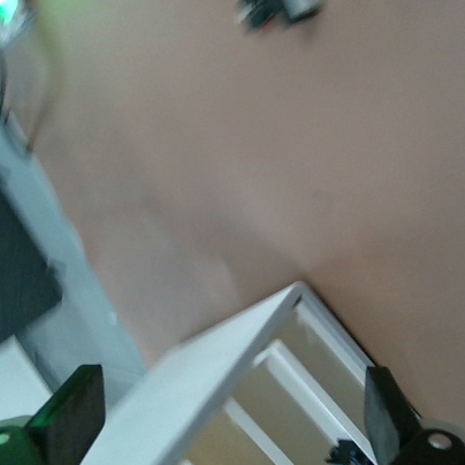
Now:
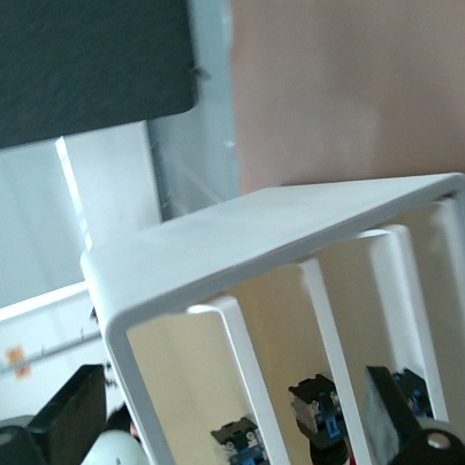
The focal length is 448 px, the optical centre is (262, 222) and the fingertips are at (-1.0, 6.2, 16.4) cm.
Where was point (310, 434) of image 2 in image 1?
out of view
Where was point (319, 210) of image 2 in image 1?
[218, 357]
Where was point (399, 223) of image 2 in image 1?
[275, 338]
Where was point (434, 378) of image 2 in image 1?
[357, 434]
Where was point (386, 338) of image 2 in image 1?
[313, 425]
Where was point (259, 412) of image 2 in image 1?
out of view
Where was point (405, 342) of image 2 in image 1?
[326, 419]
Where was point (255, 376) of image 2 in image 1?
out of view
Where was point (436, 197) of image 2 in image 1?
[292, 305]
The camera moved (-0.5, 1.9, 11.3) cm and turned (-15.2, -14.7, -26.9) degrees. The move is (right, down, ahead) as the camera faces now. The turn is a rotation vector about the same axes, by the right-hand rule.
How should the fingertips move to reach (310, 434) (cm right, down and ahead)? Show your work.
Same point in image 1: out of view, so can't triangulate
Depth ≈ 34.2 cm
Right of the camera = (x − centre x) × depth ÷ focal length = (310 − 262) × 34.2 ÷ 448 = 3.7 cm
Down from the camera = (y − centre y) × depth ÷ focal length = (434 − 222) × 34.2 ÷ 448 = 16.2 cm
From the fingertips = (right, down, depth) − fingertips = (3.7, 16.2, 34.2) − (-1.0, 6.2, 16.4) = (4.7, 10.0, 17.8) cm
Between the fingers? no
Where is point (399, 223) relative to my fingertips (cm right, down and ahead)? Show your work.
Same point in image 1: (275, 338)
Lens distortion: small
With the camera's turn undone = (275, 338) rotated by (15.2, 14.7, 26.9) degrees = (360, 242)
Disparity in x = 360 − 399 = -39 px
Pixels from centre = 360 − 262 = 98 px
Depth = (focal length × move right − pixels from centre × move ahead) ÷ disparity = (448 × (-0.5) − 98 × 11.3) ÷ (-39) = (-224 − 1107.4) ÷ (-39) = -1331.4 ÷ (-39) = 34.1 cm
Right of the camera = (x − centre x) × depth ÷ focal length = (399 − 262) × 34.1 ÷ 448 = 10.4 cm
Down from the camera = (y − centre y) × depth ÷ focal length = (223 − 222) × 34.1 ÷ 448 = 0.1 cm
From the fingertips = (right, down, depth) − fingertips = (10.4, 0.1, 34.1) − (-1.0, 6.2, 16.4) = (11.4, -6.1, 17.7) cm
Between the fingers? no
